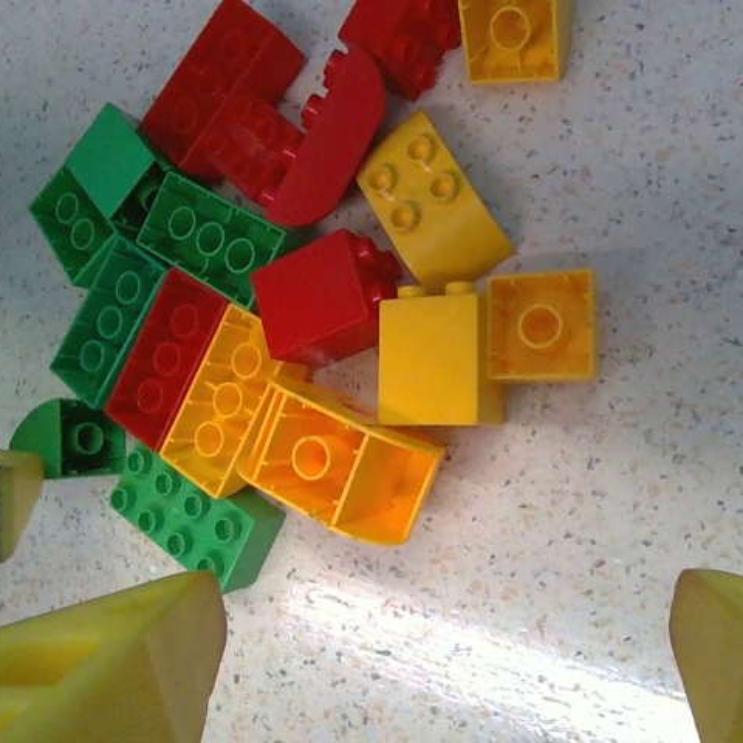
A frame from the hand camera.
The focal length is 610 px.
Question: If I tell someone standing where the camera is to look right of the yellow lego at column 432, row 215 to find the studs-up green brick at column 223, row 537, is that correct advice? Return JSON.
Answer: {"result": "no"}

Question: A caption banner slides in from one edge of the photo. From which edge, bottom or top, must it come to cover the studs-up green brick at column 223, row 537 before the yellow lego at column 432, row 215? Return JSON.
Answer: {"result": "bottom"}

Question: If the robot visits the green lego at column 195, row 228 first and then the yellow lego at column 432, row 215, which way does it travel between them, left or right? Return JSON.
Answer: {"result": "right"}

Question: Tapping the green lego at column 195, row 228 on its right edge sends it which way, away from the centre or toward the centre of the image? Return JSON.
Answer: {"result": "away from the centre"}

Question: Would panning the wrist camera slightly left bring the studs-up green brick at column 223, row 537 nearer the image centre? Return JSON.
Answer: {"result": "yes"}

